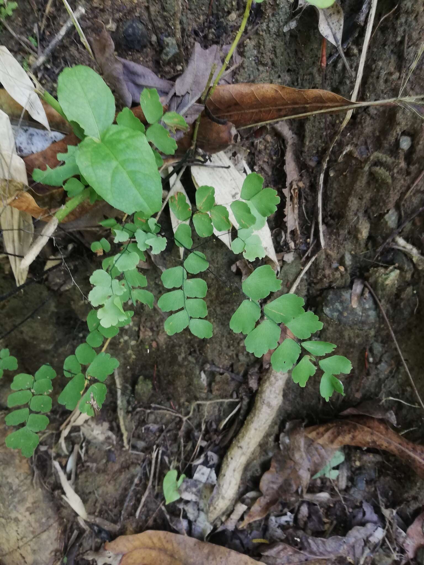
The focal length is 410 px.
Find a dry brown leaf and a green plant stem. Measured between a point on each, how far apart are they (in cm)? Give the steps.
Dry brown leaf: pixel (268, 103), depth ≈ 28.7 cm
Green plant stem: pixel (72, 204), depth ≈ 27.8 cm
Offset in the image plane ≈ 15.4 cm
Depth offset = 28.7 - 27.8 = 0.9 cm
Distance = √(offset in the image plane² + depth offset²) = √(15.4² + 0.9²) = 15.4 cm
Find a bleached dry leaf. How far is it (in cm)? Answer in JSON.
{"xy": [229, 194], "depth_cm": 31.0}
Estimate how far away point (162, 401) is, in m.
0.388
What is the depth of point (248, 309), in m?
0.273
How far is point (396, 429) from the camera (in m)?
0.367
